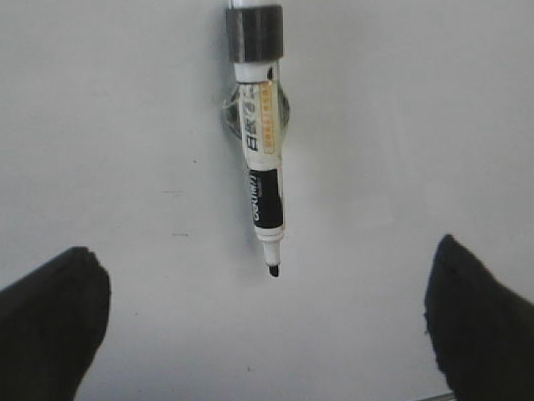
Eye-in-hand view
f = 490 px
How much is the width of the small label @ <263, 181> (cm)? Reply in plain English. About 1.3 cm, judging by the image.
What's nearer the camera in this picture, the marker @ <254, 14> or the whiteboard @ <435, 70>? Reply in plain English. The marker is closer to the camera.
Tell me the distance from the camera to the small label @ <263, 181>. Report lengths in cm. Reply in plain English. Close to 21.0 cm.
